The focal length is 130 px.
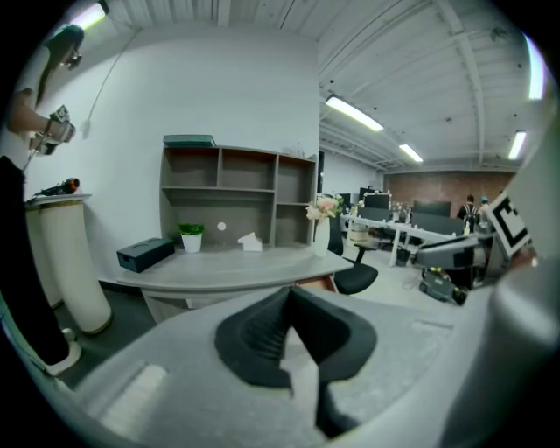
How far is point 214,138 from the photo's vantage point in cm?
65.5

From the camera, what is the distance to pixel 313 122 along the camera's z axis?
838mm

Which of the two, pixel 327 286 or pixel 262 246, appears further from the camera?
pixel 262 246

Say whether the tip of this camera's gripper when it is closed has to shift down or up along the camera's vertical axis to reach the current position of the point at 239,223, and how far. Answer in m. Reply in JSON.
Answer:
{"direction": "up", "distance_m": 0.045}

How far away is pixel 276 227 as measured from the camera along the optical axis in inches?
34.73

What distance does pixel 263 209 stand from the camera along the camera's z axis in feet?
2.73

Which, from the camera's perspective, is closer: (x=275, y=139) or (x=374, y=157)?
(x=275, y=139)

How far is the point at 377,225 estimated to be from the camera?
218.6 centimetres

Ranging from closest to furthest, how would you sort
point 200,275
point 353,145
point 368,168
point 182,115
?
point 200,275 < point 182,115 < point 353,145 < point 368,168

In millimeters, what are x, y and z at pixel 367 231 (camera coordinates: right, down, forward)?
(1968, 222, 2847)

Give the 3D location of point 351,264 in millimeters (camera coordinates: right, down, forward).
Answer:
(321, 207, 588)

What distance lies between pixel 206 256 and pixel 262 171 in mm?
577

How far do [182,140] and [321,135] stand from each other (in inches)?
132.25

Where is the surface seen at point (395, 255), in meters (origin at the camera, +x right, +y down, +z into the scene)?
(1.927, 0.595, 1.892)

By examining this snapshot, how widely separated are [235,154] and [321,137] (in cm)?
326.3

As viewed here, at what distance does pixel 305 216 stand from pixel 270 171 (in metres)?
0.39

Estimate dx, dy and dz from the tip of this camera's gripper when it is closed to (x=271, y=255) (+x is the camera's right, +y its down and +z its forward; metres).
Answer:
(-0.077, 0.118, 0.563)

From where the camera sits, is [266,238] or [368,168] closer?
[266,238]

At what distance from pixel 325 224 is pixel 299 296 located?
588 millimetres

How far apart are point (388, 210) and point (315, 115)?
6.837 ft

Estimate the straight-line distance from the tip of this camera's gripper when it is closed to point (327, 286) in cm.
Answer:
59.6

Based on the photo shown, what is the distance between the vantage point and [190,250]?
587mm

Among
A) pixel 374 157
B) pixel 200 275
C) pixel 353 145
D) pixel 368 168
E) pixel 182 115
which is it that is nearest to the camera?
pixel 200 275

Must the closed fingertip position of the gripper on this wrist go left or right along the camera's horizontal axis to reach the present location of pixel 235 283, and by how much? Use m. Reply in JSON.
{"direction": "left", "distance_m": 0.173}

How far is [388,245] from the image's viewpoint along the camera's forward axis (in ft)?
9.50

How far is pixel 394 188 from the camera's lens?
4.03 meters

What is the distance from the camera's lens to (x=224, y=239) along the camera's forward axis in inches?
30.70
